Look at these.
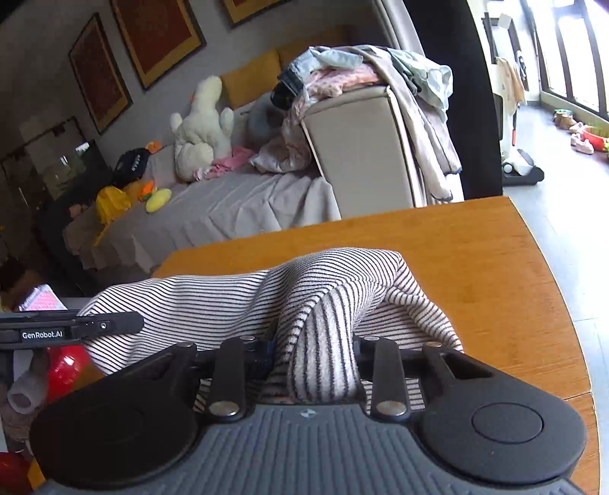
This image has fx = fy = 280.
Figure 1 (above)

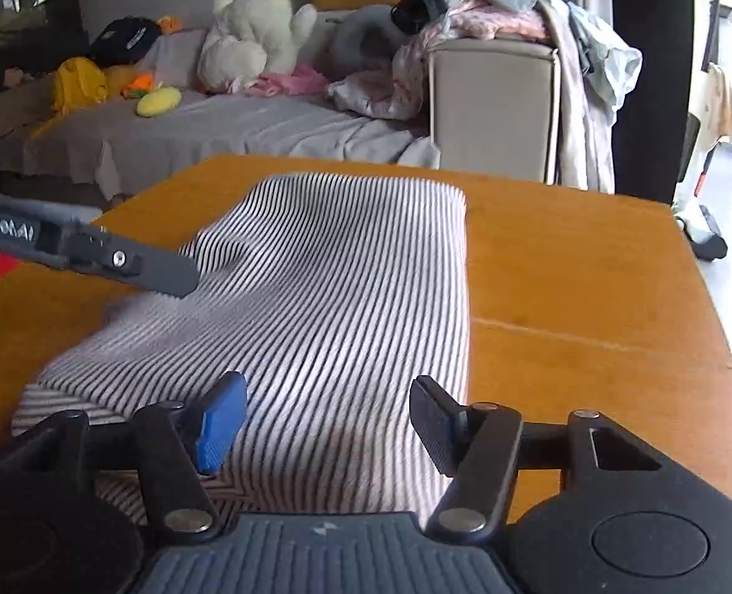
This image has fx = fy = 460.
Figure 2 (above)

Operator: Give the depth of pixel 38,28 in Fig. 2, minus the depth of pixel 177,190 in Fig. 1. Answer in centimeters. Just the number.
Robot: 38.4
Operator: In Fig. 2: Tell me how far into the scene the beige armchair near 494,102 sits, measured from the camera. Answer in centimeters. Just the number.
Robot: 77.2
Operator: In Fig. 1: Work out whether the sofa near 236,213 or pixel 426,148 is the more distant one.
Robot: sofa near 236,213
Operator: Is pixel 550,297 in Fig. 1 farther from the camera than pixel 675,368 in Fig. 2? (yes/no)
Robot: no
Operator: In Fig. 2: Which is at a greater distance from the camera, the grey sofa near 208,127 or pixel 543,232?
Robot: grey sofa near 208,127
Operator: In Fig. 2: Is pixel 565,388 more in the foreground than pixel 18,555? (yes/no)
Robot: no
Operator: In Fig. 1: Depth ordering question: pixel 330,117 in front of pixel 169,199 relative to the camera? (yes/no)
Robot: yes
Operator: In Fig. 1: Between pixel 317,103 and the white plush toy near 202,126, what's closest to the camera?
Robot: pixel 317,103
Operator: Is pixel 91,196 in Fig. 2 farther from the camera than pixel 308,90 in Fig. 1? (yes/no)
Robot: yes
